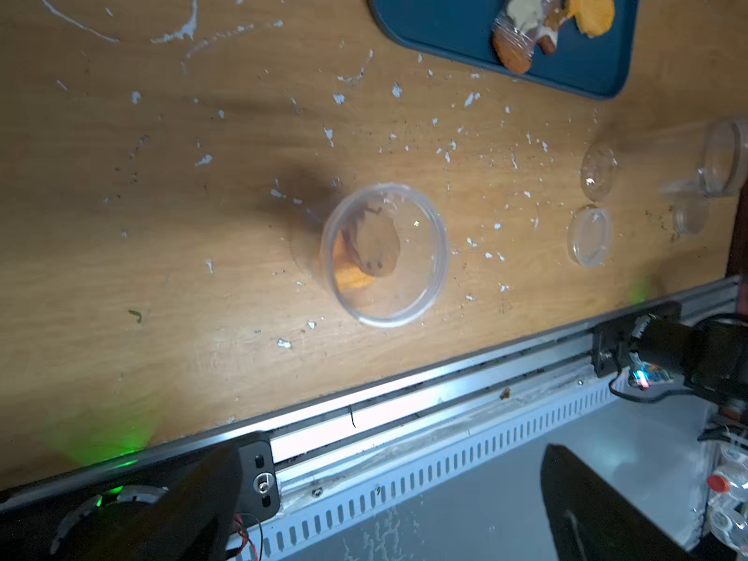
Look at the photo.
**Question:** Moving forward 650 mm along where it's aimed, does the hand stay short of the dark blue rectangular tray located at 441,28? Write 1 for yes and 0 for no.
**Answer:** 0

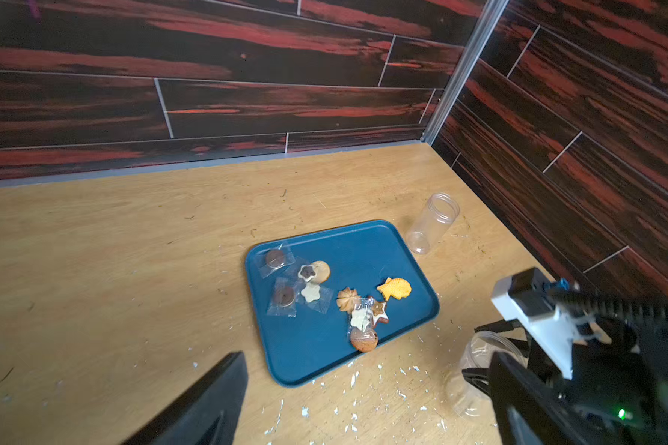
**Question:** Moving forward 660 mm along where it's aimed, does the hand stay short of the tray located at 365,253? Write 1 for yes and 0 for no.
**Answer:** 0

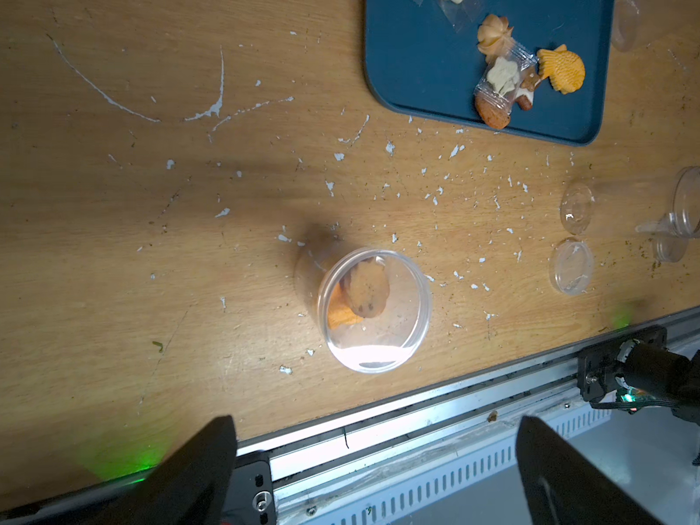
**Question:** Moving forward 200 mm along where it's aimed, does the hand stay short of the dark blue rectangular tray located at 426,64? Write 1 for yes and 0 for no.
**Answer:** 1

